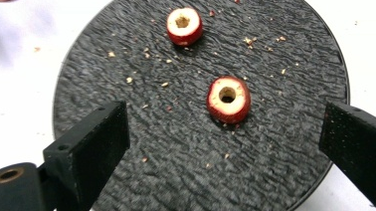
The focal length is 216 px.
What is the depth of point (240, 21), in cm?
17.7
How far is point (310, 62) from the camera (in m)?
0.151
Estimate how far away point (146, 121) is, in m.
0.159
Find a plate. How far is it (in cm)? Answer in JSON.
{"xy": [158, 140], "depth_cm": 15.2}
